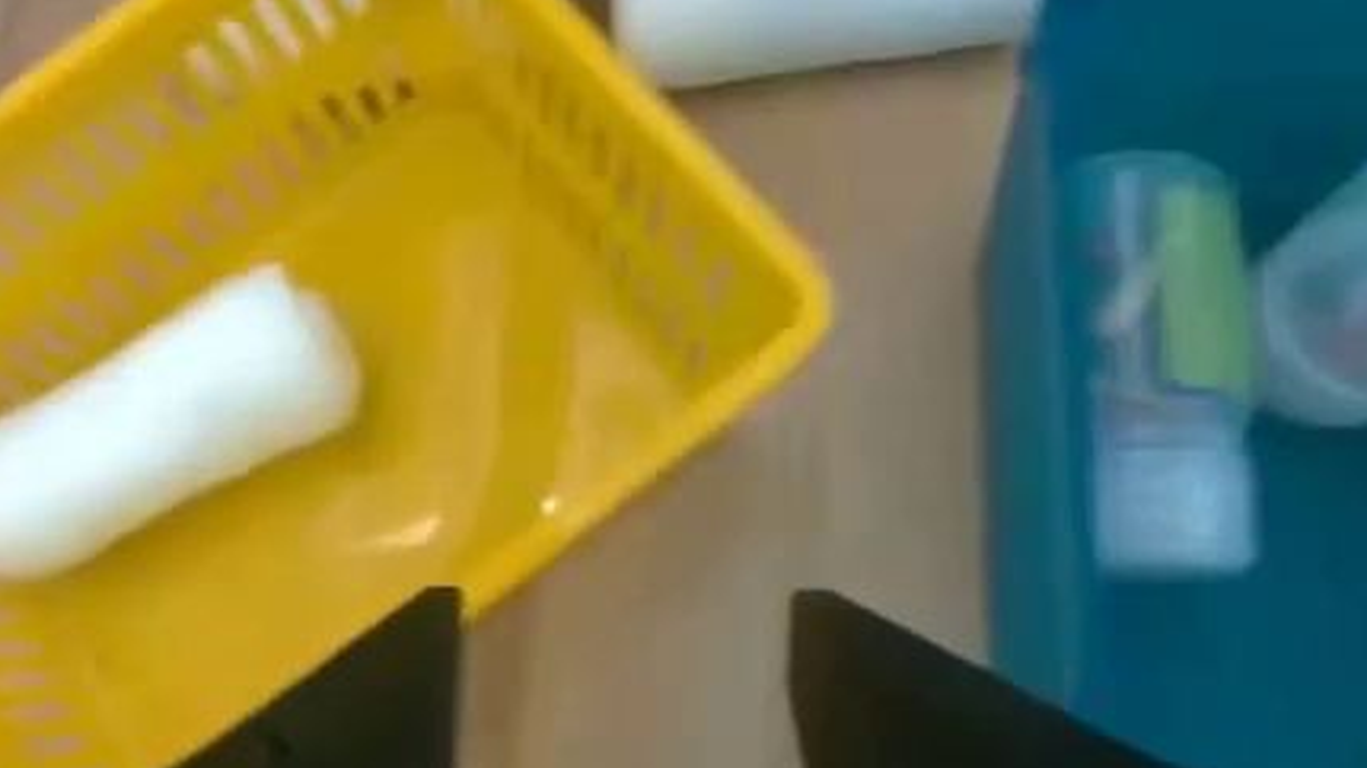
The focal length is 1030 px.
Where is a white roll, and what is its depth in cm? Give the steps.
Location: (231, 384)
Edges: (103, 362), (177, 506)
Span in pixels = sqrt((177 - 103)^2 + (506 - 362)^2) = 162 px
Real span: about 2.9 cm
Depth = focal length * real span / span in pixels = 1030 * 2.9 / 162 = 18.4 cm
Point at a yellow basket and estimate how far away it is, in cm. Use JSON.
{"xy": [345, 109], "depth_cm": 20.7}
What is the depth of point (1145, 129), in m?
0.165
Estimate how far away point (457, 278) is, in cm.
20.7
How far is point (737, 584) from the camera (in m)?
0.183
